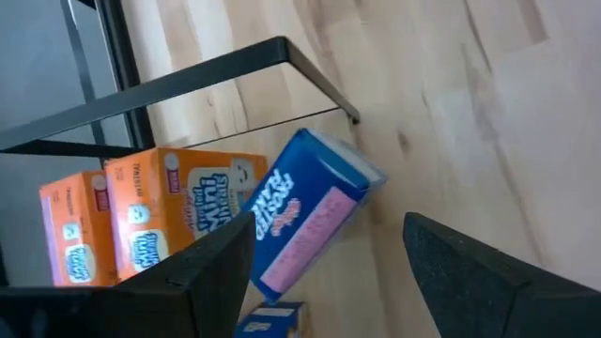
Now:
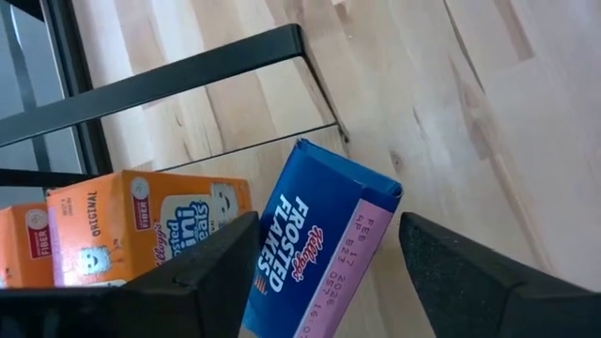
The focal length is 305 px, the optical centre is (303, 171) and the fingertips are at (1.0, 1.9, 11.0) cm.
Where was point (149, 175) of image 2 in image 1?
[179, 151]
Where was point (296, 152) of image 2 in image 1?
[294, 140]
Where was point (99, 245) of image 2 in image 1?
[142, 203]
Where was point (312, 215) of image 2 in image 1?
[296, 190]
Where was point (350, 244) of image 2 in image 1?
[318, 218]
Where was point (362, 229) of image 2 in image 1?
[330, 209]
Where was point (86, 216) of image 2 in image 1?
[133, 181]
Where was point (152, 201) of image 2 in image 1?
[181, 172]
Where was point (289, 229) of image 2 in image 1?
[275, 196]
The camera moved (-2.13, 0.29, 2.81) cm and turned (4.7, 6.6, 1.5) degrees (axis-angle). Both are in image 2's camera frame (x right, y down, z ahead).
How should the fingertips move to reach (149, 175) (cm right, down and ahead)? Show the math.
Match in image 1: (179, 151)
Lens distortion: small
Corrected for the turn = (179, 151) rotated by (-4.7, -6.6, -1.5) degrees = (136, 180)
Shift in x = 136 - 149 = -13 px
Pixels from centre = 136 - 303 = -167 px
Depth = (focal length * move right - pixels from centre * move ahead) / shift = (305 * (-2.13) - (-167) * 2.81) / (-13) = (-649.65 - (-469.27)) / (-13) = -180.38 / (-13) = 13.9 cm
Right of the camera = (x - centre x) * depth / focal length = (149 - 303) * 13.9 / 305 = -7.0 cm
Down from the camera = (y - centre y) * depth / focal length = (175 - 171) * 13.9 / 305 = 0.2 cm
From the fingertips = (right, down, depth) - fingertips = (-7.0, 0.2, 13.9) - (1.0, 1.9, 11.0) = (-8.0, -1.7, 2.9) cm
Is that point where the fingertips would close? no
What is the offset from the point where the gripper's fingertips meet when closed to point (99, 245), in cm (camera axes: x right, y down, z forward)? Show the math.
Match in image 1: (142, 203)
Lens distortion: small
Corrected for the turn = (142, 203) rotated by (-4.7, -6.6, -1.5) degrees = (93, 237)
Shift in y = 237 - 245 = -8 px, too small to triangulate
Depth ~ 11.9 cm
Right of the camera = (x - centre x) * depth / focal length = (99 - 303) * 11.9 / 305 = -8.0 cm
Down from the camera = (y - centre y) * depth / focal length = (245 - 171) * 11.9 / 305 = 2.9 cm
From the fingertips = (right, down, depth) - fingertips = (-8.0, 2.9, 11.9) - (1.0, 1.9, 11.0) = (-9.0, 1.0, 0.9) cm
Is that point where the fingertips would close? no
